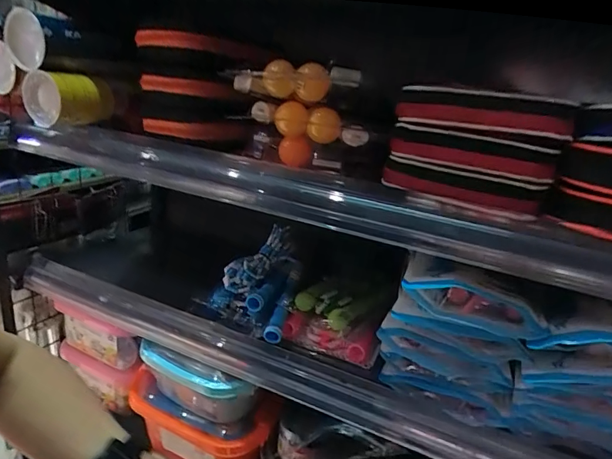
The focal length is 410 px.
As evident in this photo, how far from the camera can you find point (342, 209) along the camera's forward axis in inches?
17.51

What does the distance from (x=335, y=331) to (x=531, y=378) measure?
0.233m

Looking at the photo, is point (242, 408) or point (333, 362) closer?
point (333, 362)

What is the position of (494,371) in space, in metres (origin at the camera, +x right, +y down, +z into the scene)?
(0.200, 0.151, 0.440)

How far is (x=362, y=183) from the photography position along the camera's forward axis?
1.480 feet

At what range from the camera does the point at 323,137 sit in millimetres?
465

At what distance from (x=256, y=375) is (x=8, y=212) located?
50.8cm

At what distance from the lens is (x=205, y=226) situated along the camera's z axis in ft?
3.336

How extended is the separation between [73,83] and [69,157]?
116mm

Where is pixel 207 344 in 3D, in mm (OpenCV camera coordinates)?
(-138, 161, 583)

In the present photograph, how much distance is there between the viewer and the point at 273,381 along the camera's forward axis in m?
0.543

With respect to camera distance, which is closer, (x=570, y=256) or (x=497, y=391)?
(x=570, y=256)

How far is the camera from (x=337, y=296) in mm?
587

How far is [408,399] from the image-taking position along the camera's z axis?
492 mm

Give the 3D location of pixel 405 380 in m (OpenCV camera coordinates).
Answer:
(0.120, 0.182, 0.498)

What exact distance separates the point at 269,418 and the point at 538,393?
37.9 centimetres

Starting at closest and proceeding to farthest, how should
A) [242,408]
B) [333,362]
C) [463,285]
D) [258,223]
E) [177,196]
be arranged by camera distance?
[463,285] < [333,362] < [242,408] < [258,223] < [177,196]

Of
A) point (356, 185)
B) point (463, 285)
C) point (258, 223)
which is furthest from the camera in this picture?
point (258, 223)

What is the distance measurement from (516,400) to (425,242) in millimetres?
206

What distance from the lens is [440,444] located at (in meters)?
0.470

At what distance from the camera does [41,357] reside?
1.261ft

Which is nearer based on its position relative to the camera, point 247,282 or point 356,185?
point 356,185

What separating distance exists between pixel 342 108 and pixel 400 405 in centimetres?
35.3
